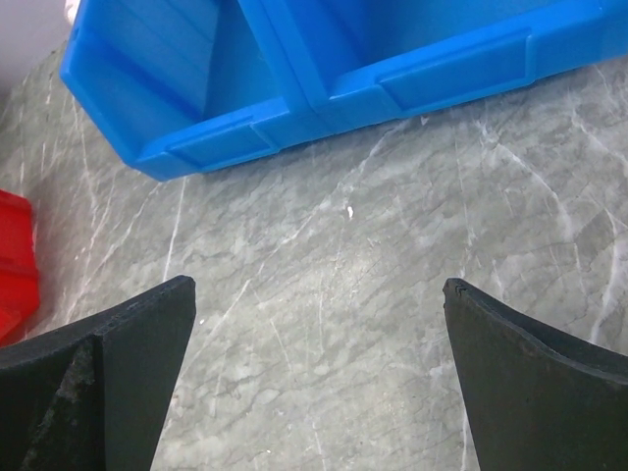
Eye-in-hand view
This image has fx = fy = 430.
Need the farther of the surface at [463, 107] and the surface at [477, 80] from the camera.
The surface at [463, 107]
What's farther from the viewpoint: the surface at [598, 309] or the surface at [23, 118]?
The surface at [23, 118]
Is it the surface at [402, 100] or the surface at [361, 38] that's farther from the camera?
The surface at [361, 38]
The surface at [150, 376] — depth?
Approximately 11.6 cm
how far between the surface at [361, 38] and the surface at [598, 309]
Approximately 21.4 cm
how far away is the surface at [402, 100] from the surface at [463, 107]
Approximately 4.6 cm
